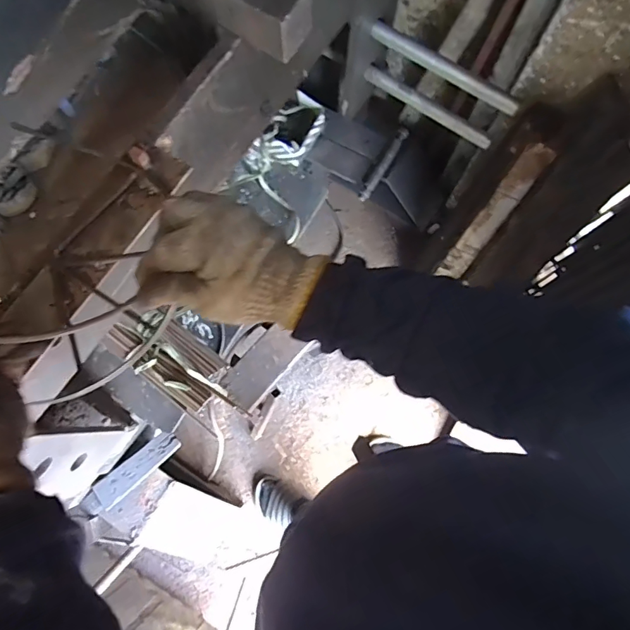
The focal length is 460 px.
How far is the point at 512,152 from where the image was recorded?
0.864 m

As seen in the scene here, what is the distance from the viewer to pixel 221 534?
4.076 ft

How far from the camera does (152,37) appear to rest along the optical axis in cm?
146.5

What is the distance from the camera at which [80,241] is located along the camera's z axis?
0.412 meters

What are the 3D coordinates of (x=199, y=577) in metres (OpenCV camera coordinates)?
(-0.307, 0.698, 1.232)

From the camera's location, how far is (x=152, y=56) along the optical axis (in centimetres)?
150.4

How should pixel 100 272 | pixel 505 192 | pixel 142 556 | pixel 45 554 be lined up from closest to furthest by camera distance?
pixel 45 554
pixel 100 272
pixel 505 192
pixel 142 556

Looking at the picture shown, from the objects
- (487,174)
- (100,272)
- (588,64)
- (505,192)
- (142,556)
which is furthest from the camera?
(142,556)

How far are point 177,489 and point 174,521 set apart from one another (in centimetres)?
8.2

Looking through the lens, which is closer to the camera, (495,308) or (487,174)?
(495,308)

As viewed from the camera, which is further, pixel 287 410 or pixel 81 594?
pixel 287 410

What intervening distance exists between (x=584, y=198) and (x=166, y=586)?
1348mm

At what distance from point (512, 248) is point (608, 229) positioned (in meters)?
0.221

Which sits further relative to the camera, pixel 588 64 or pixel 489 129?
pixel 489 129

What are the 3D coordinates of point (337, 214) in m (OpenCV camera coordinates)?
(0.069, -0.306, 1.416)

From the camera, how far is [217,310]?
357mm

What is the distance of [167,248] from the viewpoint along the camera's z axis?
33.6 centimetres

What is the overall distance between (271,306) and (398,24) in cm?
102.5

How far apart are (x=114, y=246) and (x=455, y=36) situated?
2.963ft

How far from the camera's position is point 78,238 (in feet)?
1.354

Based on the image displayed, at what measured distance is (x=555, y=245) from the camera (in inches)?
40.77

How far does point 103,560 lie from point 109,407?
1.889 feet

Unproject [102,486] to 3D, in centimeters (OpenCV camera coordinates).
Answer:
(-46.0, 37.2, 100.5)
